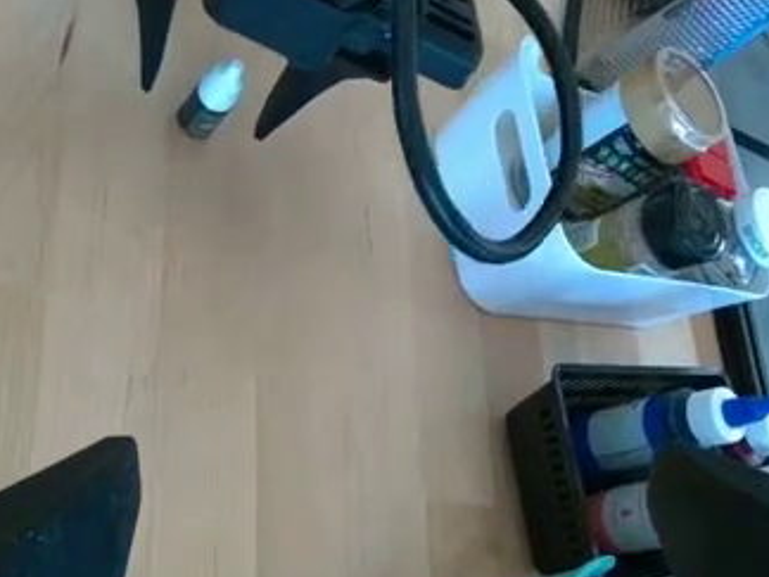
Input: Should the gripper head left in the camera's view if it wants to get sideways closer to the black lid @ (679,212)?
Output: No.
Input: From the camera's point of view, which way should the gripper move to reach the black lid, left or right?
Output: Right.
